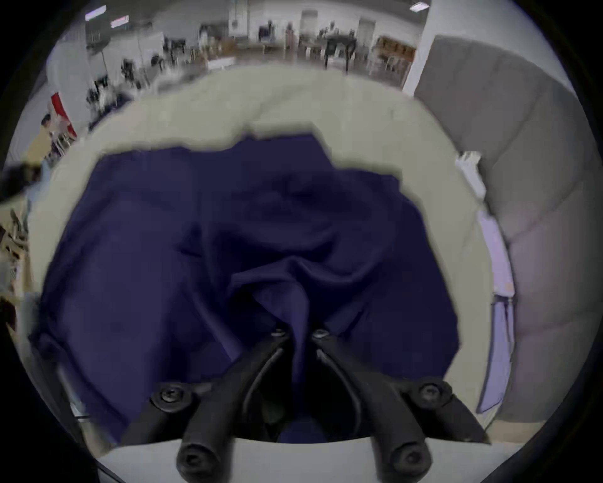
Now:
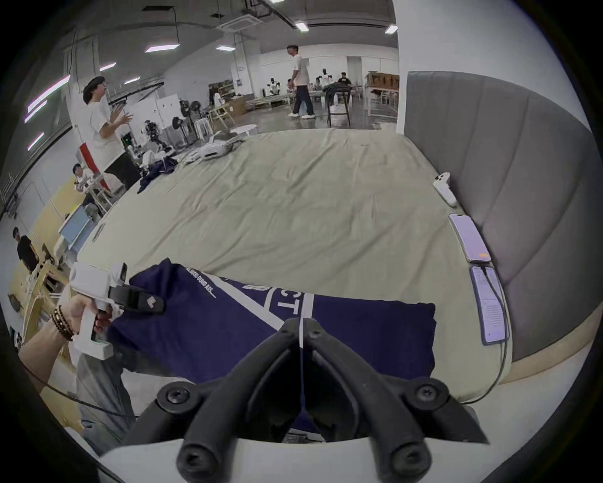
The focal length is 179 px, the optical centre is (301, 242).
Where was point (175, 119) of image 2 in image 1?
[155, 56]
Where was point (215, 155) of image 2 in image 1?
[169, 85]
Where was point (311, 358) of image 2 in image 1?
on the gripper
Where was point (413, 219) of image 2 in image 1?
[435, 206]
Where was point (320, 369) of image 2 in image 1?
on the gripper
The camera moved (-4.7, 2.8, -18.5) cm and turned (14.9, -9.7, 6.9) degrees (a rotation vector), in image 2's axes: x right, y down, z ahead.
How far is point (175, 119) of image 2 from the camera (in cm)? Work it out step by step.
Match in image 1: (155, 56)
Lens distortion: too large to triangulate
Depth by eye ≈ 291.7 cm
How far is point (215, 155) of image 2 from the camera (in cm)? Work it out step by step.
Match in image 1: (169, 85)
Lens distortion: too large to triangulate
Depth by eye ≈ 77.3 cm
